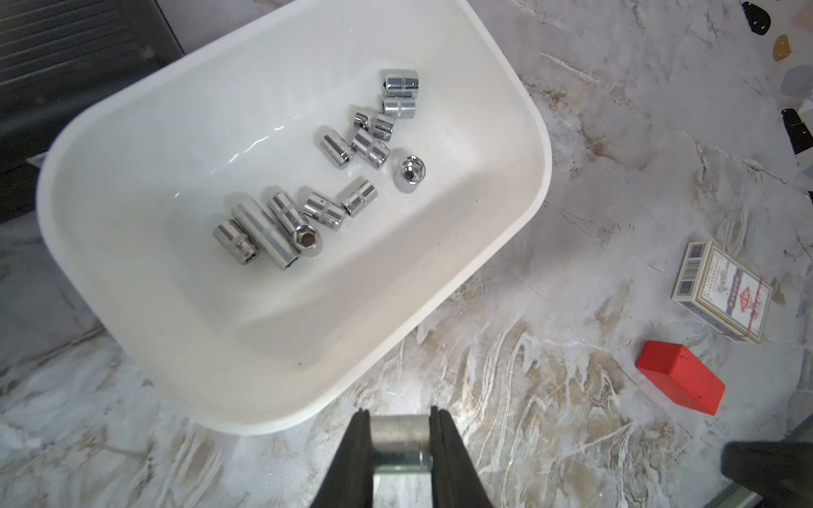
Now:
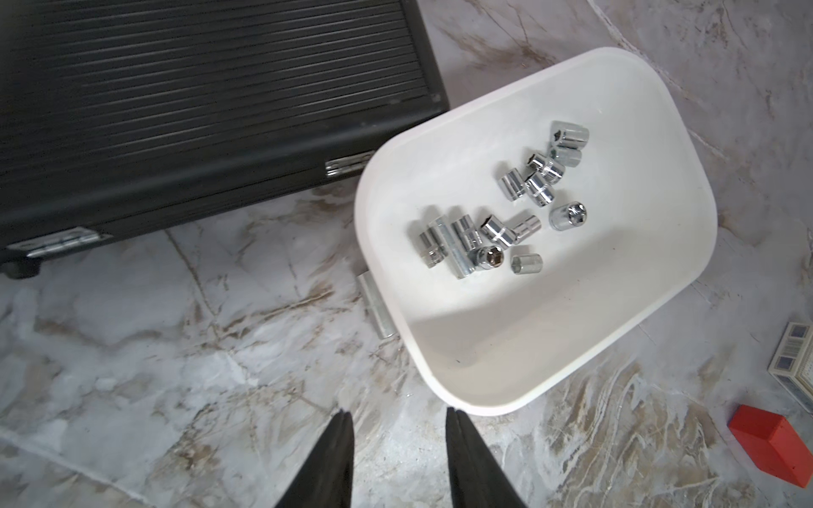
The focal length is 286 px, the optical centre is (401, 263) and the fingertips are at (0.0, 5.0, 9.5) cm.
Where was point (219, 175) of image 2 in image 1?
out of view
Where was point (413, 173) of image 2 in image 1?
[196, 158]
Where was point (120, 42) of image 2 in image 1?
out of view
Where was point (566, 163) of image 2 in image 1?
[400, 115]
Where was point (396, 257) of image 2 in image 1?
[191, 262]
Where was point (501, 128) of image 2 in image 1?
[304, 86]
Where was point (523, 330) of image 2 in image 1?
[371, 312]
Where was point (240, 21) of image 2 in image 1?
out of view
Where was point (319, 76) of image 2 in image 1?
out of view
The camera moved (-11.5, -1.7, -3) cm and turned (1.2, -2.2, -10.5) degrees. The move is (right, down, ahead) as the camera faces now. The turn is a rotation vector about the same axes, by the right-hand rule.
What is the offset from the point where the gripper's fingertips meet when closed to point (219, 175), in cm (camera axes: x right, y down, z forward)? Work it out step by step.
Same point in image 1: out of view, so can't triangulate
Depth by eye ≈ 15.3 cm
Right of the camera ≈ -9.8 cm
Down from the camera ≈ -4.4 cm
Offset = (right, down, depth) − fingertips = (-9.8, -4.4, 15.3) − (0.0, 5.0, 9.5) = (-9.8, -9.4, 5.8) cm
Between the fingers? no
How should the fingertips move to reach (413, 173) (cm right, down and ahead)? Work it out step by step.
Same point in image 1: (196, 158)
Lens distortion: small
Without the rotation = (196, 158) rotated by (-1.2, 2.2, 10.5) degrees = (235, 134)
Shift in x = 235 − 413 = -178 px
Pixels from centre = 235 − 401 = -166 px
Depth = (focal length × move right − pixels from centre × move ahead) / shift = (286 × (-11.5) − (-166) × (-3)) / (-178) = (-3289 − 498) / (-178) = -3787 / (-178) = 21.3 cm
Right of the camera ≈ 0.9 cm
Down from the camera ≈ -6.3 cm
Offset = (right, down, depth) − fingertips = (0.9, -6.3, 21.3) − (0.0, 5.0, 9.5) = (0.9, -11.3, 11.8) cm
Between the fingers? no
